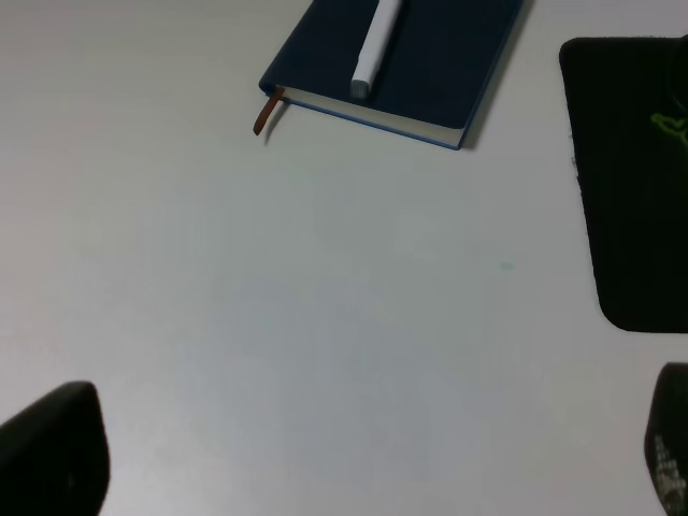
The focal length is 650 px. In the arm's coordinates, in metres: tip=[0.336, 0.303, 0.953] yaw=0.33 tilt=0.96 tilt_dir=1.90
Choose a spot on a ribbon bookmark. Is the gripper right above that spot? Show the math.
Ribbon bookmark: pixel (266, 113)
Spot straight below the gripper: below the picture
Error right in the picture: about -0.061 m
Error up in the picture: about 0.295 m
Picture right, in the arm's axes = (cos(yaw), sin(yaw)) = (cos(0.33), sin(0.33)) = (0.946, 0.324)
Picture up, in the arm's axes = (-sin(yaw), cos(yaw)) = (-0.324, 0.946)
Move = error right * picture right + error up * picture up = -0.061 * (0.946, 0.324) + 0.295 * (-0.324, 0.946) = (-0.153, 0.259) m
Target = tip + move = (0.336, 0.303) + (-0.153, 0.259) = (0.183, 0.562) m
Distance to move = sqrt((-0.153)^2 + 0.259^2) = 0.301 m
Lined up (within 0.02 m)? 0.301 >= 0.02, so no
